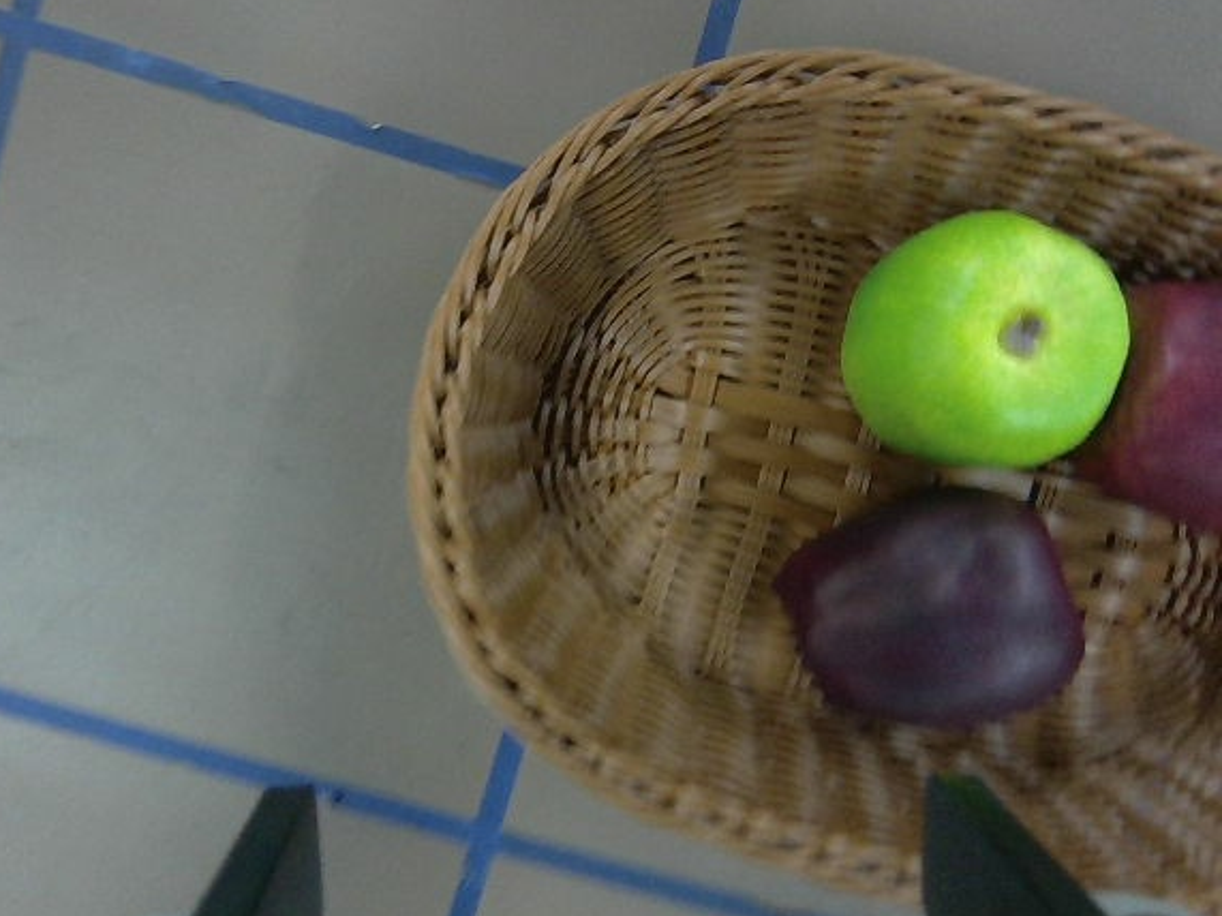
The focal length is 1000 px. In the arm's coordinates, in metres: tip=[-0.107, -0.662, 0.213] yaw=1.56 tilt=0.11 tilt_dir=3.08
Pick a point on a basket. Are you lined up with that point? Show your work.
Basket: at (634, 433)
Going straight down, the gripper lands at: (576, 611)
Error right in the picture ≈ 0.022 m
Error up in the picture ≈ 0.060 m
Picture right, in the arm's axes = (cos(yaw), sin(yaw)) = (cos(1.56), sin(1.56)) = (0.011, 1.000)
Picture up, in the arm's axes = (-sin(yaw), cos(yaw)) = (-1.000, 0.011)
Move = error right * picture right + error up * picture up = 0.022 * (0.011, 1.000) + 0.060 * (-1.000, 0.011) = (-0.060, 0.023) m
New position = tip + move = (-0.107, -0.662) + (-0.060, 0.023) = (-0.167, -0.639) m
Distance to move = sqrt((-0.060)^2 + 0.023^2) = 0.064 m
Lined up (within 0.02 m)? 0.064 >= 0.02, so no
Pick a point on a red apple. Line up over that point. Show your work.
Red apple: at (1152, 454)
Going straight down, the gripper lands at: (576, 611)
Error right in the picture ≈ 0.166 m
Error up in the picture ≈ 0.050 m
Picture right, in the arm's axes = (cos(yaw), sin(yaw)) = (cos(1.56), sin(1.56)) = (0.011, 1.000)
Picture up, in the arm's axes = (-sin(yaw), cos(yaw)) = (-1.000, 0.011)
Move = error right * picture right + error up * picture up = 0.166 * (0.011, 1.000) + 0.050 * (-1.000, 0.011) = (-0.048, 0.167) m
New position = tip + move = (-0.107, -0.662) + (-0.048, 0.167) = (-0.155, -0.495) m
Distance to move = sqrt((-0.048)^2 + 0.167^2) = 0.174 m
Lined up before the move (within 0.02 m)? 0.174 >= 0.02, so no
